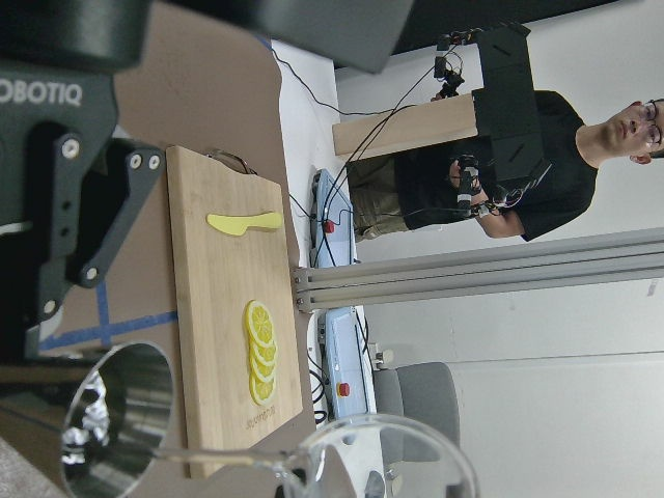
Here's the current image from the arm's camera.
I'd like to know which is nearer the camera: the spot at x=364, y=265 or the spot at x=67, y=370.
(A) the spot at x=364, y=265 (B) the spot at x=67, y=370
B
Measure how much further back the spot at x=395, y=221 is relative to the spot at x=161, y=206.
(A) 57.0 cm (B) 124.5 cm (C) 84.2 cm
B
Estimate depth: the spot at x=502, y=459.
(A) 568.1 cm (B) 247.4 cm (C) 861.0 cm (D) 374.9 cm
B
